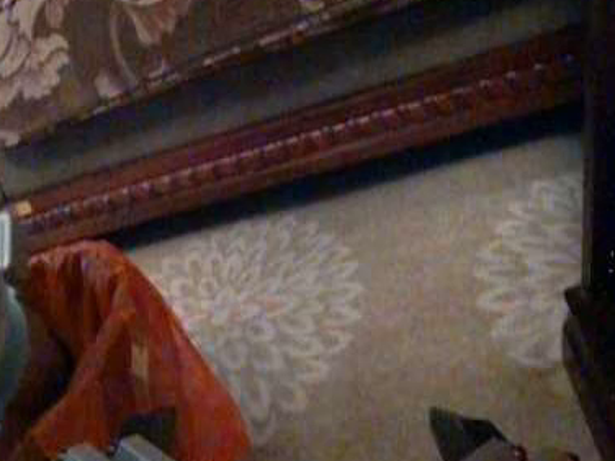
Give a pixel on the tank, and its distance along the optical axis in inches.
I can't find the tank in this picture.

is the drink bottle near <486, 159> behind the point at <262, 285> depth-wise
I can't see the drink bottle here.

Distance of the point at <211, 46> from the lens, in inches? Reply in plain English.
29.2 inches from the camera.

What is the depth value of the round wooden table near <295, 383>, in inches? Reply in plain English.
I can't find the round wooden table in this picture.

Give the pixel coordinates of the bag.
<128, 368>

